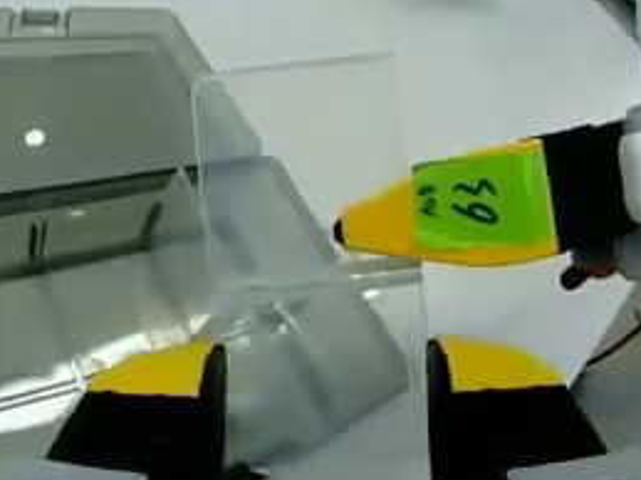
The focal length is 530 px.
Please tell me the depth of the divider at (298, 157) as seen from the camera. 127mm
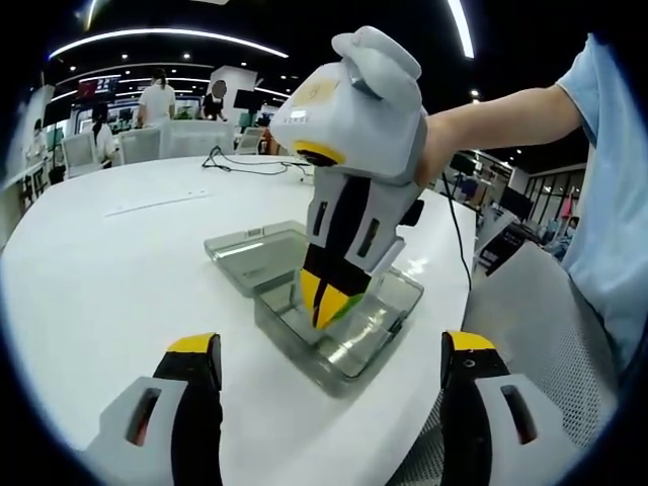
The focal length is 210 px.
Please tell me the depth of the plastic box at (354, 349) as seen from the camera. 194mm
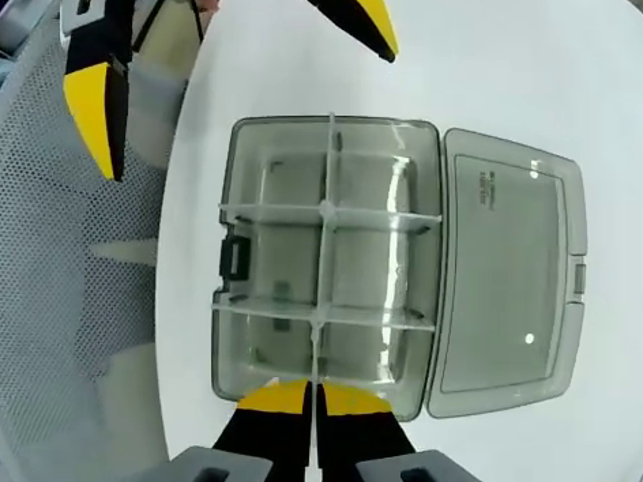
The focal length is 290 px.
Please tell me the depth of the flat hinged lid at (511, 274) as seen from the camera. 144mm
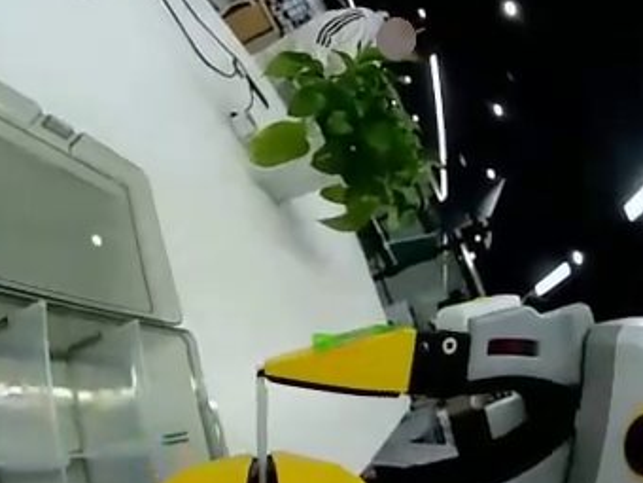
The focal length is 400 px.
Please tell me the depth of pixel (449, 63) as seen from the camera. 4651mm
